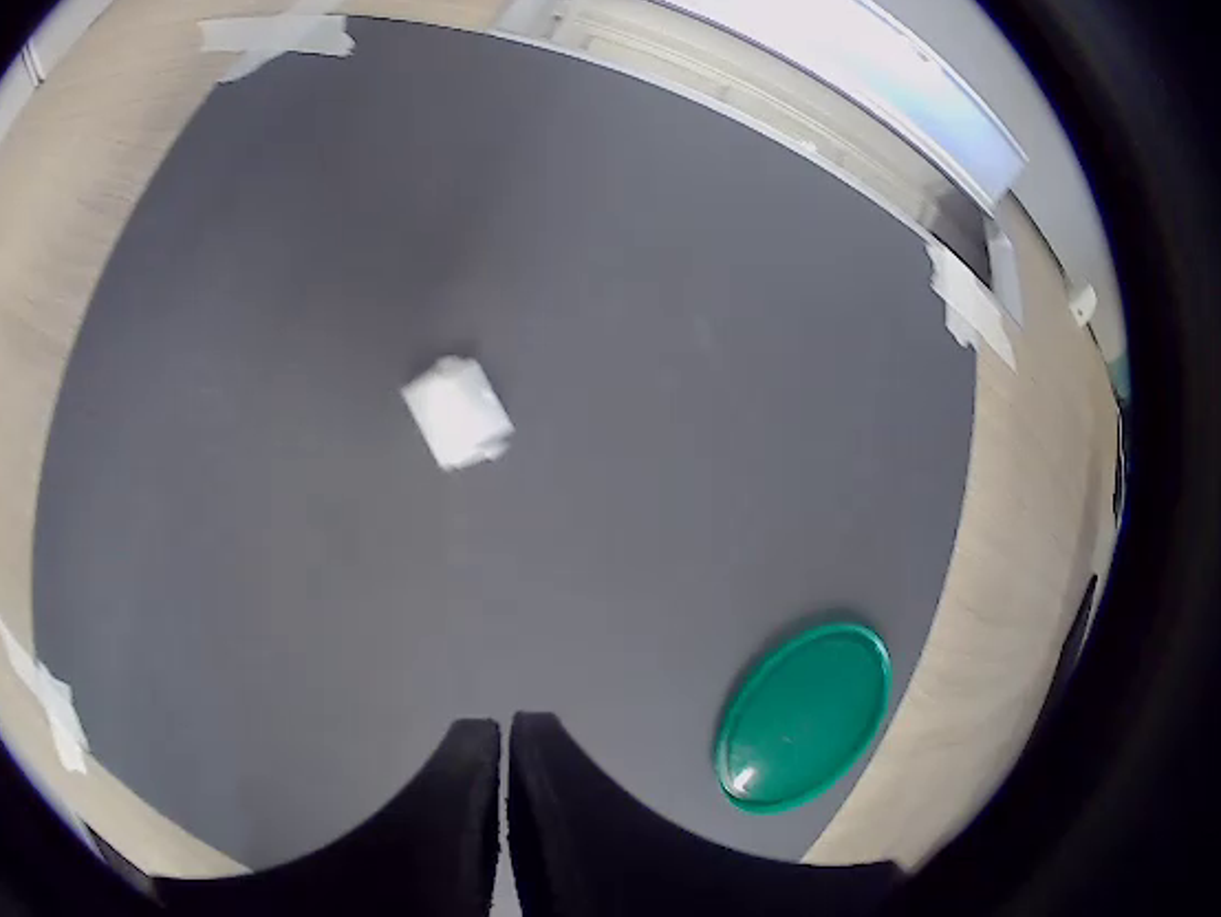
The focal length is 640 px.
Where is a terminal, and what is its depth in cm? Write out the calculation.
Location: (457, 415)
Edge pixels: (432, 365), (483, 460)
Span in pixels = sqrt((483 - 432)**2 + (460 - 365)**2) = 108 px
Actual span ~ 3.2 cm
Depth = focal length * actual span / span in pixels = 640 * 3.2 / 108 = 19.0 cm
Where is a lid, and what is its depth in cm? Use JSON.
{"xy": [801, 713], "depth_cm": 18.0}
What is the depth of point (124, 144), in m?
0.204
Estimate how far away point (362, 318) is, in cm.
19.7
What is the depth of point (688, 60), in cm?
27.8
